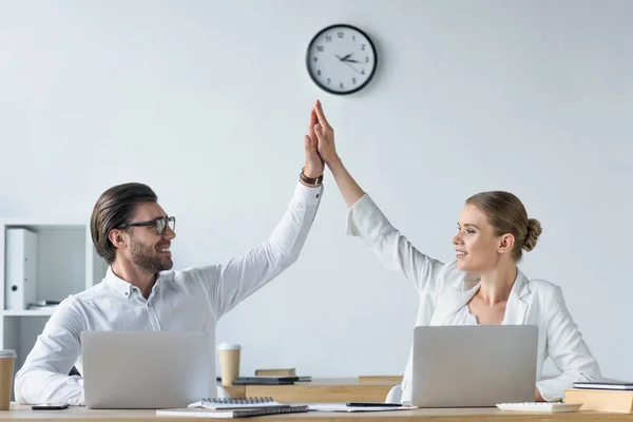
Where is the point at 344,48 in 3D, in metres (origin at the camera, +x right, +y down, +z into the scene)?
(0.13, -0.78, 4.62)

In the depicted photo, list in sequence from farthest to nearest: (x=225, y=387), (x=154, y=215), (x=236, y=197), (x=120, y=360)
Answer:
(x=236, y=197), (x=225, y=387), (x=154, y=215), (x=120, y=360)

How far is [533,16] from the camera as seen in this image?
4.70m

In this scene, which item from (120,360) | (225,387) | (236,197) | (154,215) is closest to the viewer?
(120,360)

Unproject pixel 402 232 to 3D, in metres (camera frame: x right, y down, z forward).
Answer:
(0.41, 0.10, 4.59)

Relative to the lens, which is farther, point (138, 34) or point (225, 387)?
point (138, 34)

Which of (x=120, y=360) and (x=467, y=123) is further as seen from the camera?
(x=467, y=123)

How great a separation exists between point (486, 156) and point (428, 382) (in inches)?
100

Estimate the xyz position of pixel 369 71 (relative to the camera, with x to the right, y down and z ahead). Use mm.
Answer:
(254, -666, 4617)

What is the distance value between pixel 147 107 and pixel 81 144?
0.35m

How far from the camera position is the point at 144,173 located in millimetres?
4539

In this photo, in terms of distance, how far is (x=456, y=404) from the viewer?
2246 millimetres

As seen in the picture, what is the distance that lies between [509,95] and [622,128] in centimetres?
58

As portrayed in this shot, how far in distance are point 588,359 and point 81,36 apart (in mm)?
2907

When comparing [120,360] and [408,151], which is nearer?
[120,360]

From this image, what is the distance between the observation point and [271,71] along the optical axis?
4605 mm

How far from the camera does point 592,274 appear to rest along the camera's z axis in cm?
462

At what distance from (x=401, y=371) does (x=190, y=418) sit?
105 inches

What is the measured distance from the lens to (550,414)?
2043 mm

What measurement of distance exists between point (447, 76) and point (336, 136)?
62 centimetres

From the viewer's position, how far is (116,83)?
15.0 ft

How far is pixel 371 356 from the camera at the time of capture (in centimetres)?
454

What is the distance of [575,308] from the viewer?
4.61 meters
